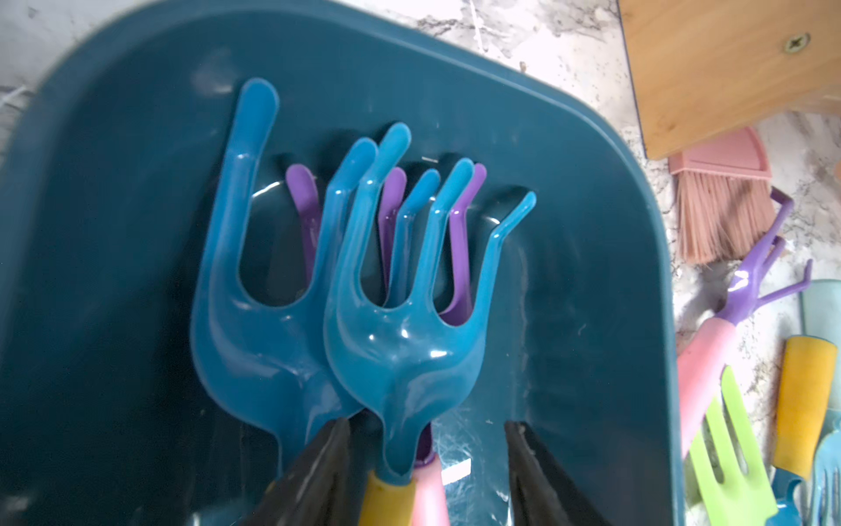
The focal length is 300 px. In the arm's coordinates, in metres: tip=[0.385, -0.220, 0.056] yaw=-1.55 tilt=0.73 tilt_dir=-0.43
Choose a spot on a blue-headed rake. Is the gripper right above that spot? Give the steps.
Blue-headed rake: pixel (409, 345)
Spot straight below the gripper: (395, 407)
Gap right in the image ≈ -0.003 m
Gap up in the image ≈ 0.026 m
Image right, in the arm's axes = (cos(yaw), sin(yaw)) = (cos(-1.55), sin(-1.55)) = (0.021, -1.000)
Image up, in the arm's axes = (-sin(yaw), cos(yaw)) = (1.000, 0.021)
Move = gap right · image right + gap up · image up = -0.003 · (0.021, -1.000) + 0.026 · (1.000, 0.021) = (0.026, 0.004) m
Target = tip + move = (0.385, -0.220) + (0.026, 0.004) = (0.411, -0.216) m
Length of the move = √(0.026² + 0.004²) = 0.026 m
Lined up (within 0.02 m)? 0.026 ≥ 0.02, so no
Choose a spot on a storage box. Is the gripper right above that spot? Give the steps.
Storage box: pixel (591, 227)
Spot straight below the gripper: (395, 407)
Gap right in the image ≈ 0.067 m
Gap up in the image ≈ 0.069 m
Image right, in the arm's axes = (cos(yaw), sin(yaw)) = (cos(-1.55), sin(-1.55)) = (0.021, -1.000)
Image up, in the arm's axes = (-sin(yaw), cos(yaw)) = (1.000, 0.021)
Move = gap right · image right + gap up · image up = 0.067 · (0.021, -1.000) + 0.069 · (1.000, 0.021) = (0.070, -0.066) m
Target = tip + move = (0.385, -0.220) + (0.070, -0.066) = (0.455, -0.286) m
Length of the move = √(0.070² + (-0.066)²) = 0.096 m
Lined up (within 0.02 m)? 0.096 ≥ 0.02, so no
